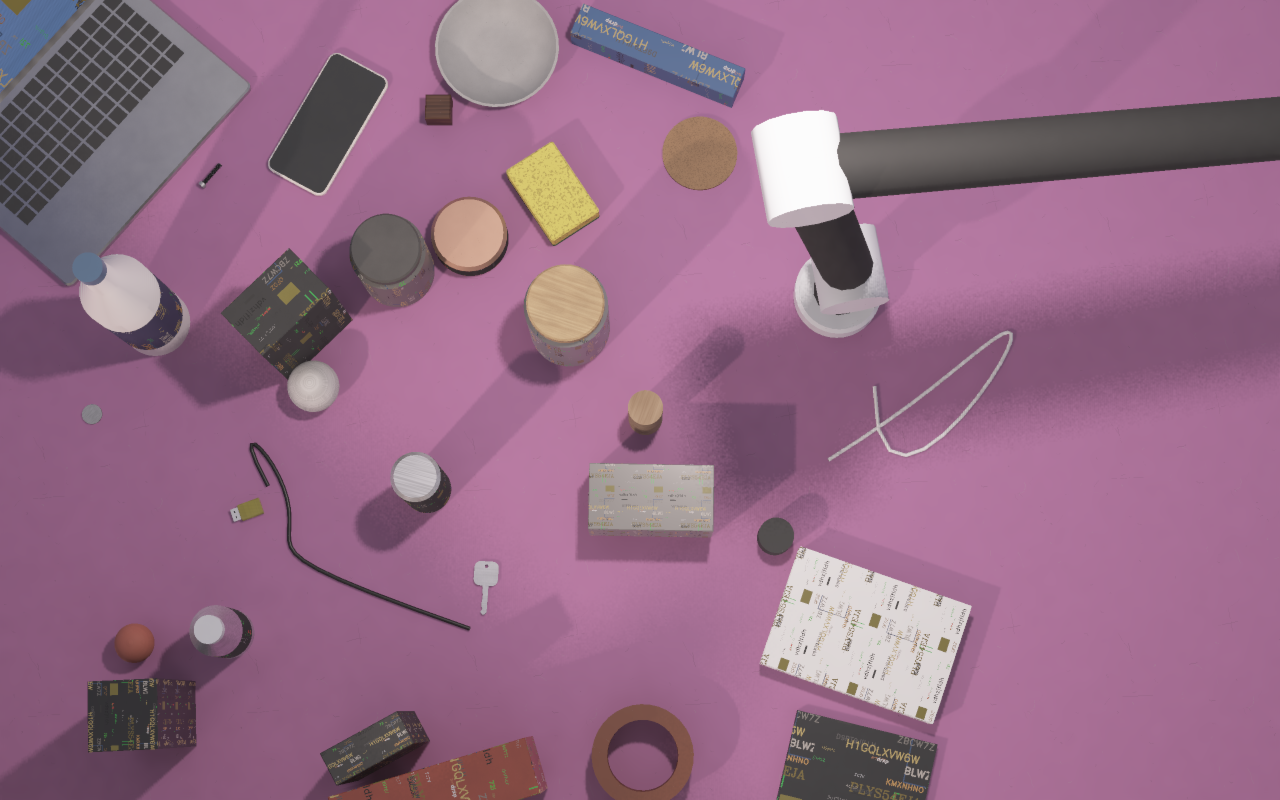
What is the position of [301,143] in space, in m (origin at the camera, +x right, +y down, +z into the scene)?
(-0.383, -0.290, 2.428)

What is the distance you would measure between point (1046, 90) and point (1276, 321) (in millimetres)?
366

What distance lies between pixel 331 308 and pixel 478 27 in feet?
1.28

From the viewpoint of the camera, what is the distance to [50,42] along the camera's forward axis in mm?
2437

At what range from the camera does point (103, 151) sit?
7.951 ft

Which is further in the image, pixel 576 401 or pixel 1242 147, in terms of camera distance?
pixel 576 401

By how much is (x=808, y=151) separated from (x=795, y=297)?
2.064ft

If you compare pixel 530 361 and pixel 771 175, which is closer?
pixel 771 175

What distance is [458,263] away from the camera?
93.72 inches

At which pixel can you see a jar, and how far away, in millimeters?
(567, 315), 2254 millimeters

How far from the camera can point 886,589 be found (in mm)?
2334

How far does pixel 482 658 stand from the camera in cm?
235.2

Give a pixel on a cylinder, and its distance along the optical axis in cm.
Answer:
(645, 412), 230.6 cm

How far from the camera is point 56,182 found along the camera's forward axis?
7.931 feet

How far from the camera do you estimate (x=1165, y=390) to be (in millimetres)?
2394

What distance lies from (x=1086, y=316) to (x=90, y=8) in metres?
1.18

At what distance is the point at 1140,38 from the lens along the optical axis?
8.046 feet

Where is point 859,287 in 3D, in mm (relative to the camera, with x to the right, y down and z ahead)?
(228, -117, 2226)
